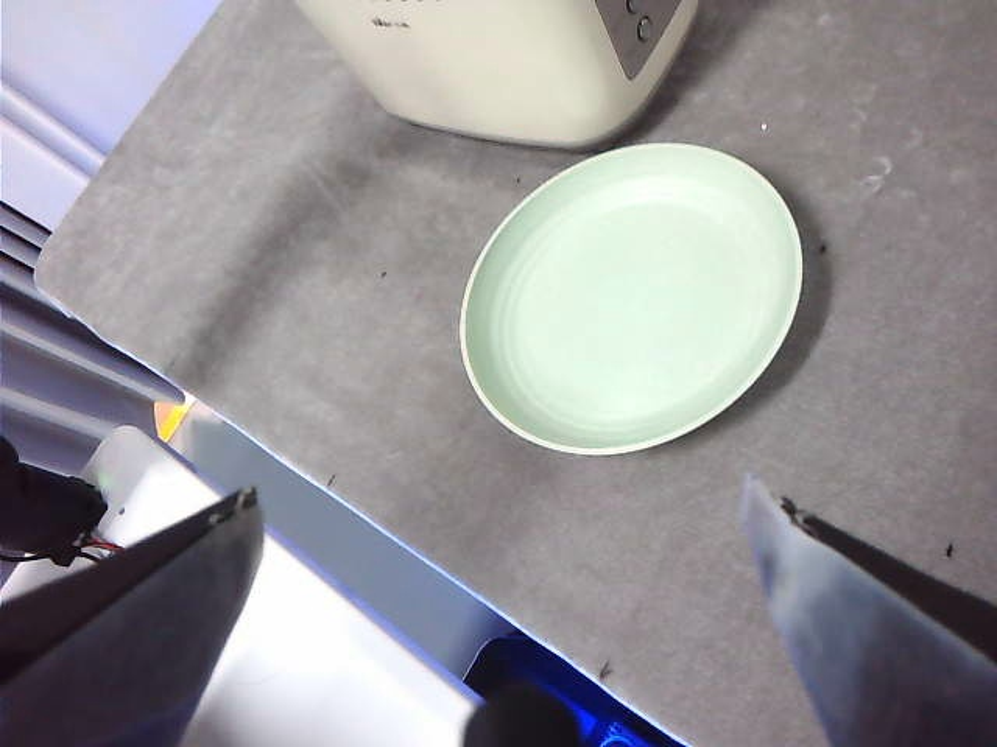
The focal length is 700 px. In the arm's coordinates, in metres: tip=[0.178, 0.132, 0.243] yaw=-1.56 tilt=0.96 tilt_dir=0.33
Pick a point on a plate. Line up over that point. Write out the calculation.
Plate: at (631, 296)
Spot straight below the gripper: (713, 664)
Error right in the picture ≈ -0.019 m
Error up in the picture ≈ 0.200 m
Picture right, in the arm's axes = (cos(yaw), sin(yaw)) = (cos(-1.56), sin(-1.56)) = (0.011, -1.000)
Picture up, in the arm's axes = (-sin(yaw), cos(yaw)) = (1.000, 0.011)
Move = error right * picture right + error up * picture up = -0.019 * (0.011, -1.000) + 0.200 * (1.000, 0.011) = (0.200, 0.021) m
Target = tip + move = (0.178, 0.132) + (0.200, 0.021) = (0.378, 0.153) m
Length of the move = sqrt(0.200^2 + 0.021^2) = 0.201 m
Lined up to begin with (within 0.02 m)? 0.201 >= 0.02, so no
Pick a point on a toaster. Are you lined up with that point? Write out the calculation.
Toaster: at (563, 73)
Spot straight below the gripper: (713, 664)
Error right in the picture ≈ -0.030 m
Error up in the picture ≈ 0.308 m
Picture right, in the arm's axes = (cos(yaw), sin(yaw)) = (cos(-1.56), sin(-1.56)) = (0.011, -1.000)
Picture up, in the arm's axes = (-sin(yaw), cos(yaw)) = (1.000, 0.011)
Move = error right * picture right + error up * picture up = -0.030 * (0.011, -1.000) + 0.308 * (1.000, 0.011) = (0.308, 0.033) m
Target = tip + move = (0.178, 0.132) + (0.308, 0.033) = (0.486, 0.165) m
Length of the move = sqrt(0.308^2 + 0.033^2) = 0.310 m
Lined up (within 0.02 m)? 0.310 >= 0.02, so no
